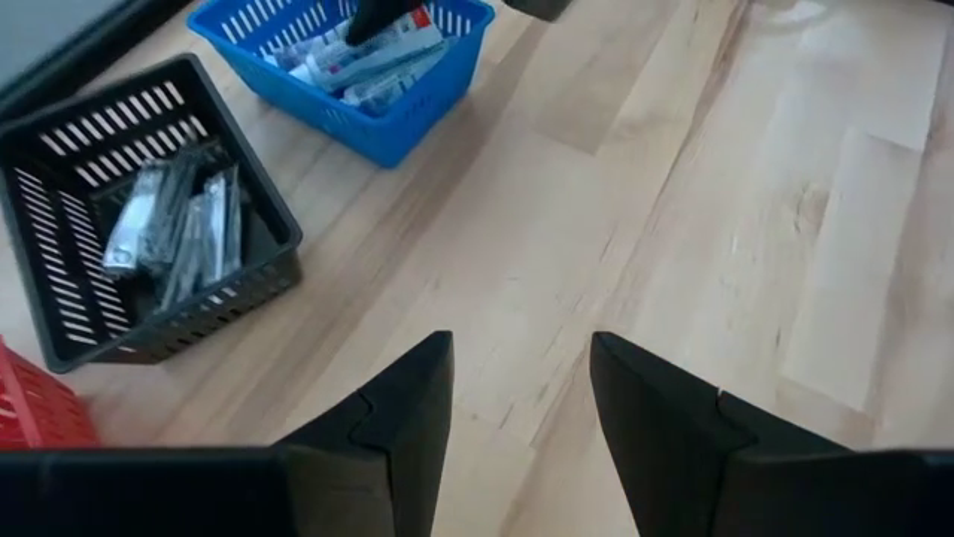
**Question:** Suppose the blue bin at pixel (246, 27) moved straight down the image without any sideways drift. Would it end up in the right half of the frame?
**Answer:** no

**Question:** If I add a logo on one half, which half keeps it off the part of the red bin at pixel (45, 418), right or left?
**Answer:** right

